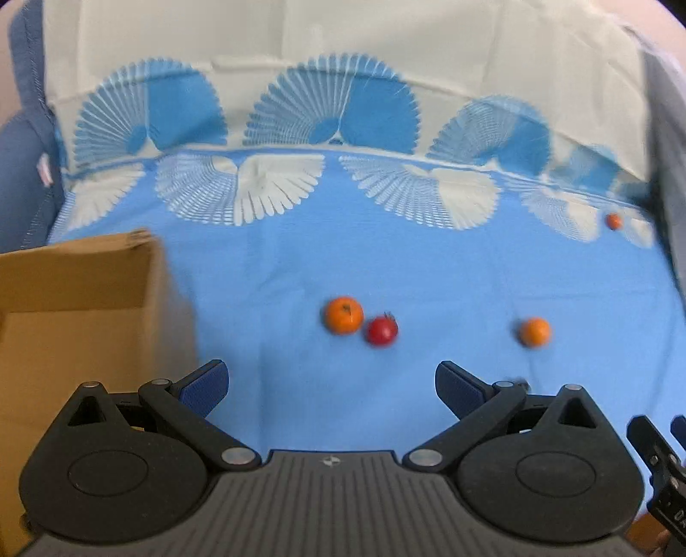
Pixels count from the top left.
Q: I'd like the distance from the camera to the red fruit seen at <381, 330>. No need to be exact.
A: That's 12 in.
Q: Quick one: depth of the open cardboard box seen at <86, 309>? No need to be exact.
A: Roughly 10 in.
